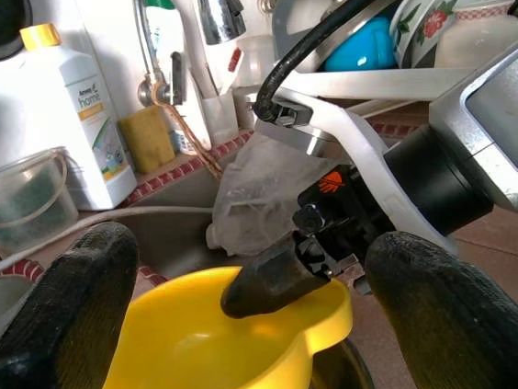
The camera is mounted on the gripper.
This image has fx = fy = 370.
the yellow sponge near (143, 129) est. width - 0.069 m
